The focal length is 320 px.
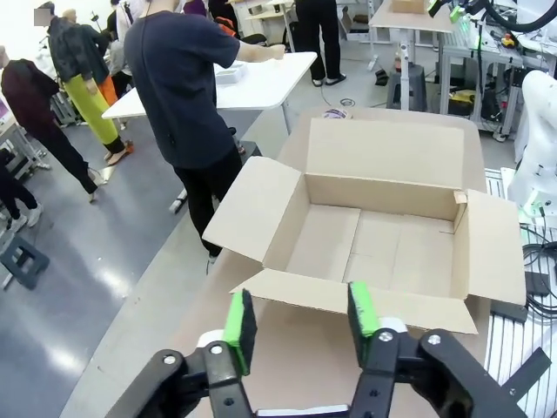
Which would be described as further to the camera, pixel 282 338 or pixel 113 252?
pixel 113 252

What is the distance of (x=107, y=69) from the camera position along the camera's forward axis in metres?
2.626

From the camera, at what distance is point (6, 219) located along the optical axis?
2.712 m

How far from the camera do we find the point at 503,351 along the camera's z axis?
53.5 centimetres

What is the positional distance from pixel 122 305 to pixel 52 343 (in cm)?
64.3

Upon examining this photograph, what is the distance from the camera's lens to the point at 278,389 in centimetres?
48.8

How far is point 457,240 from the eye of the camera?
577mm

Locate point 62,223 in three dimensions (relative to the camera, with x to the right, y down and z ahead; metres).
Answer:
(-1.991, 0.102, 2.460)

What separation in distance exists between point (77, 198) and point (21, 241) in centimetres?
81.5

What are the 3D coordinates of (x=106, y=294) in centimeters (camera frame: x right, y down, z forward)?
(-111.7, 54.2, 182.0)

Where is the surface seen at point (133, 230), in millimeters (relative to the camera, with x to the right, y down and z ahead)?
(-1058, 133, 2172)

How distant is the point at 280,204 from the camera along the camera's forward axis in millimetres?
631

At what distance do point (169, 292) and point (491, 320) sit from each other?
5.347 feet

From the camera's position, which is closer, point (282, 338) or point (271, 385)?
point (271, 385)

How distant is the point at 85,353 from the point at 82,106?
7.075 ft

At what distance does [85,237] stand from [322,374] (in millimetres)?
2398

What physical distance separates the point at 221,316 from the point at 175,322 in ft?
3.783

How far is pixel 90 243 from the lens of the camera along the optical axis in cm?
218.2

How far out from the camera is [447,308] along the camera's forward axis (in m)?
0.393

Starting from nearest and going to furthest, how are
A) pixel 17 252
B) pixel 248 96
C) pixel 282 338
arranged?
pixel 282 338
pixel 248 96
pixel 17 252

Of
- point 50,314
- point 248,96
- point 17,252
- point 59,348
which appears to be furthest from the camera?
point 17,252

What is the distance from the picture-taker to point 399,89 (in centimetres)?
236.7

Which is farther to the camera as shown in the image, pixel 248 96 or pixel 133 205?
pixel 133 205
